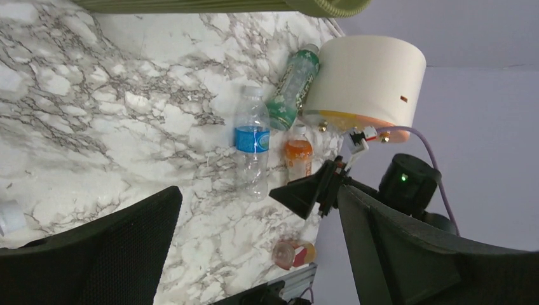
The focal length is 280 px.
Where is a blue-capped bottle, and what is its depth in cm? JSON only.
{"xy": [252, 120], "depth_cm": 52.5}
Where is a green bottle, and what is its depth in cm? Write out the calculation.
Pixel: (283, 105)
Opposite edges: (281, 79), (306, 93)
Apparent span = sqrt((306 - 281)**2 + (93 - 79)**2) = 29 px
Physical span ~ 6.1 cm
Distance = focal length * physical span / apparent span = 280 * 6.1 / 29 = 58.9 cm
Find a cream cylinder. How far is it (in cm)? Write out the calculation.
Pixel: (363, 93)
Opposite edges: (319, 72), (418, 95)
Apparent span = sqrt((418 - 319)**2 + (95 - 72)**2) = 102 px
Physical span ~ 20.9 cm
Distance = focal length * physical span / apparent span = 280 * 20.9 / 102 = 57.4 cm
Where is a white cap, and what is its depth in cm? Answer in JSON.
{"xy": [12, 216], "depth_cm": 26.1}
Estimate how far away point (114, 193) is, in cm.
37.6
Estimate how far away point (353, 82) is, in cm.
55.0
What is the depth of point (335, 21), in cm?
74.3
